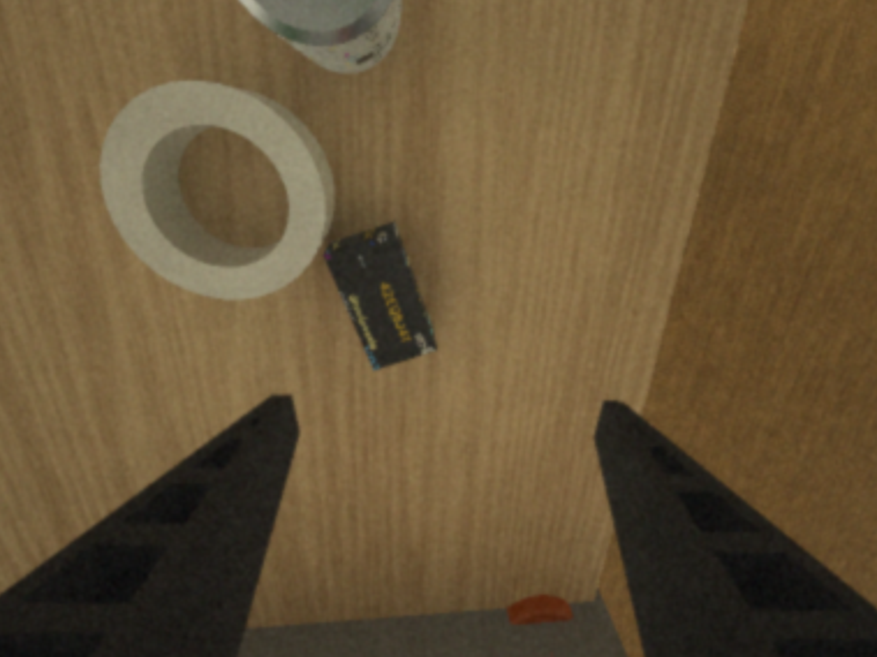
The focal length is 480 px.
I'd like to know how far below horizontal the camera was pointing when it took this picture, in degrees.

around 67 degrees

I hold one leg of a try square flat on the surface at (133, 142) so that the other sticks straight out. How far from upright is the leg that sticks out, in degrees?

around 0 degrees

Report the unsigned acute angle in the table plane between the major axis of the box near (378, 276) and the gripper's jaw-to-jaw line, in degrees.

around 72 degrees

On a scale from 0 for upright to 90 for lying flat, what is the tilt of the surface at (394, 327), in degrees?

around 90 degrees

